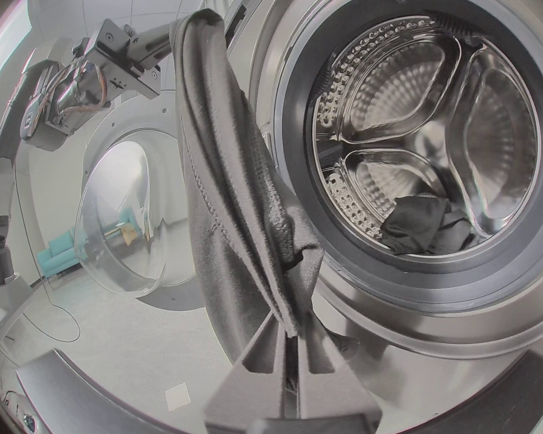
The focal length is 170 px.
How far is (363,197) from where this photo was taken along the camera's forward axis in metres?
0.46

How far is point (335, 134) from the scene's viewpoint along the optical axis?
0.45 m

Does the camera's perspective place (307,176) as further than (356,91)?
No

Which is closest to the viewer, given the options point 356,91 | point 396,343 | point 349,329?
point 396,343

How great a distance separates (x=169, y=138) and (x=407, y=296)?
1.304ft

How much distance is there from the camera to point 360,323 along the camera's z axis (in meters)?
0.20

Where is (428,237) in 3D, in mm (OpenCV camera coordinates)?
(235, 32, 197)

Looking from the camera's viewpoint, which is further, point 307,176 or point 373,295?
point 307,176

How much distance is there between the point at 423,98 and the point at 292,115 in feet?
1.01

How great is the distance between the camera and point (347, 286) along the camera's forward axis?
216 millimetres

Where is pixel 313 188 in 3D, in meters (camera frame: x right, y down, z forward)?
(0.069, -0.047, 0.277)

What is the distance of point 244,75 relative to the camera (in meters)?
0.25

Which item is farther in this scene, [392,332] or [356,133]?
[356,133]

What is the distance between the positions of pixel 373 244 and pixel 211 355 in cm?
57.9

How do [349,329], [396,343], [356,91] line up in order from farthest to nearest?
[356,91] > [349,329] > [396,343]

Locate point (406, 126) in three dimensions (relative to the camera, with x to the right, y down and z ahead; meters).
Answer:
(0.296, -0.204, 0.287)

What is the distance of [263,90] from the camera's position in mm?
233

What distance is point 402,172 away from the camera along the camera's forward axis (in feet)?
1.12

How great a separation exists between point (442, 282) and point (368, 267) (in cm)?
9.3

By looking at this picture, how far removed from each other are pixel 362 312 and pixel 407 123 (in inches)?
15.53

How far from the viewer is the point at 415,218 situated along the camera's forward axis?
0.665 feet

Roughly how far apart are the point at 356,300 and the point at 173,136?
37.7cm

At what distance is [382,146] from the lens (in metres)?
0.36
